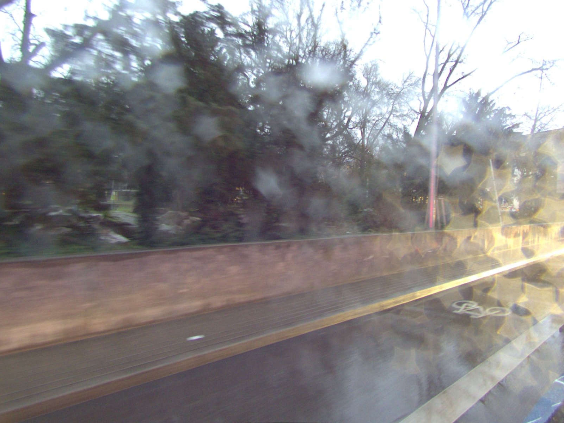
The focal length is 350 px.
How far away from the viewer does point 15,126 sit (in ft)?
15.8

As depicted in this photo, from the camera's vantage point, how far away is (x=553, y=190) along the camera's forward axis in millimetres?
24245

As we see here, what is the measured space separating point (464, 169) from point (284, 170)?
13.5 m

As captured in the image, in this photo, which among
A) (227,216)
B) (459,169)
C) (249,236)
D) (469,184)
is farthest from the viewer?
(459,169)

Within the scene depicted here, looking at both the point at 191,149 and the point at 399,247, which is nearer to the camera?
the point at 191,149

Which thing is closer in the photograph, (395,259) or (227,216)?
(227,216)

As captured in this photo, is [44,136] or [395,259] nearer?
[44,136]

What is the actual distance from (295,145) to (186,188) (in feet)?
9.49

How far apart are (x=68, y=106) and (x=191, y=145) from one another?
6.37 ft

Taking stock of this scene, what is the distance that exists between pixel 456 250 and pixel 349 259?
429 cm

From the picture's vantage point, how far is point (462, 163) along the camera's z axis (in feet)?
55.4

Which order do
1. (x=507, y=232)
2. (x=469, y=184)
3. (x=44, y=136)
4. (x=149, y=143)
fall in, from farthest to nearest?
1. (x=469, y=184)
2. (x=507, y=232)
3. (x=149, y=143)
4. (x=44, y=136)

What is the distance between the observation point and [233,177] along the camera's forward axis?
643 cm

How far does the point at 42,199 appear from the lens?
541 cm

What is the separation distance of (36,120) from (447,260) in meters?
8.83

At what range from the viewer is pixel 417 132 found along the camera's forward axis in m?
17.3

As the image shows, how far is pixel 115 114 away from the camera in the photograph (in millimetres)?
6919

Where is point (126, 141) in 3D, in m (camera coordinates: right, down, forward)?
(-2.45, -1.07, 5.52)

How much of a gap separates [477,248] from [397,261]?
4.11 meters

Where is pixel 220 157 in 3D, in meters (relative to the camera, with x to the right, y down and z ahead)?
(-1.18, -1.01, 6.70)

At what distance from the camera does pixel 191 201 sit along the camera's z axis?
6.23 m

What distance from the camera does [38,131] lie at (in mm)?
5461

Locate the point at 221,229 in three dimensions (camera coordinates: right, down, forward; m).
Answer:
(-1.06, 0.30, 6.18)
